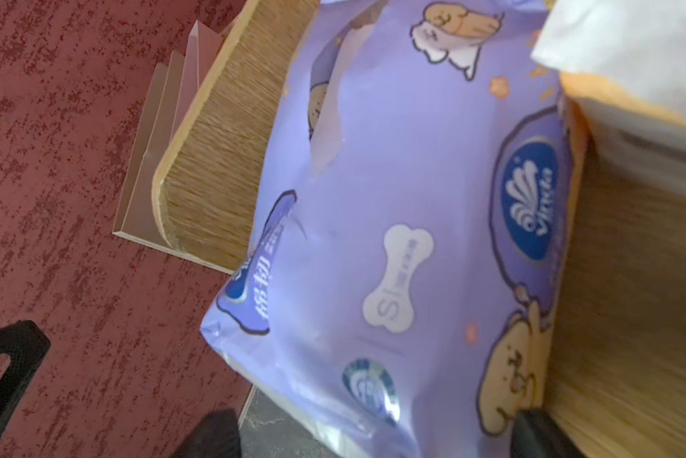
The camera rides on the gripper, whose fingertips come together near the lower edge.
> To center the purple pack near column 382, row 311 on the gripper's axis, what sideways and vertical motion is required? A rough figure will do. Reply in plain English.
The alignment correction needed for the purple pack near column 382, row 311 in the end effector's frame is 2 millimetres to the right and 22 millimetres up.
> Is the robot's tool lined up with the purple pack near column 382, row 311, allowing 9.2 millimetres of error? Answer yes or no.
No
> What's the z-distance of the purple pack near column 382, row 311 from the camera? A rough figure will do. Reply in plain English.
The purple pack near column 382, row 311 sits 96 millimetres from the camera.
